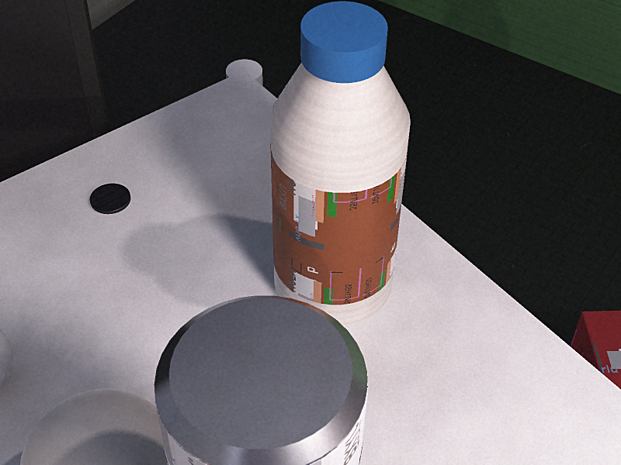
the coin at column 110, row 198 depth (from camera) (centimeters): 46.4
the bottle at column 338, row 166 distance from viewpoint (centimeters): 34.7
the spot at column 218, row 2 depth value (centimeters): 115.1
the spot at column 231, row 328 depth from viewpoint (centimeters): 24.7
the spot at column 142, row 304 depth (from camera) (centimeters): 42.3
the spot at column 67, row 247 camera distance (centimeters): 44.5
